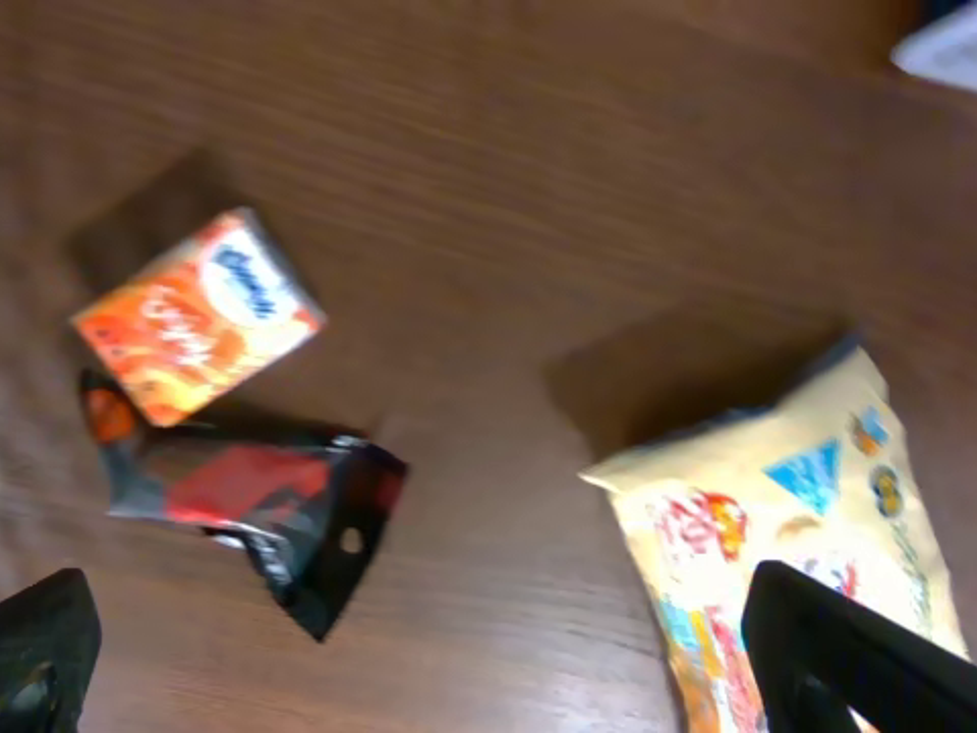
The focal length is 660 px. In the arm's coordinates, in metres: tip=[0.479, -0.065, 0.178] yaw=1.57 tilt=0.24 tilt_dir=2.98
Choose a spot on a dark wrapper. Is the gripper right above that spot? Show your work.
Dark wrapper: at (251, 499)
Going straight down, the gripper lands at: (405, 350)
Gap right in the picture ≈ -0.059 m
Gap up in the picture ≈ -0.052 m
Picture right, in the arm's axes = (cos(yaw), sin(yaw)) = (cos(1.57), sin(1.57)) = (0.001, 1.000)
Picture up, in the arm's axes = (-sin(yaw), cos(yaw)) = (-1.000, 0.001)
Move = gap right · picture right + gap up · picture up = -0.059 · (0.001, 1.000) + (-0.052) · (-1.000, 0.001) = (0.052, -0.059) m
Target = tip + move = (0.479, -0.065) + (0.052, -0.059) = (0.531, -0.124) m
Length of the move = √(0.052² + (-0.059)²) = 0.079 m
Lined up (within 0.02 m)? 0.079 ≥ 0.02, so no
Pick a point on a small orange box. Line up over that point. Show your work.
Small orange box: at (196, 316)
Going straight down, the gripper lands at: (405, 350)
Gap right in the picture ≈ -0.076 m
Gap up in the picture ≈ 0.019 m
Picture right, in the arm's axes = (cos(yaw), sin(yaw)) = (cos(1.57), sin(1.57)) = (0.001, 1.000)
Picture up, in the arm's axes = (-sin(yaw), cos(yaw)) = (-1.000, 0.001)
Move = gap right · picture right + gap up · picture up = -0.076 · (0.001, 1.000) + 0.019 · (-1.000, 0.001) = (-0.019, -0.076) m
Target = tip + move = (0.479, -0.065) + (-0.019, -0.076) = (0.460, -0.141) m
Length of the move = √((-0.019)² + (-0.076)²) = 0.078 m
Lined up before moving (within 0.02 m)? 0.078 ≥ 0.02, so no
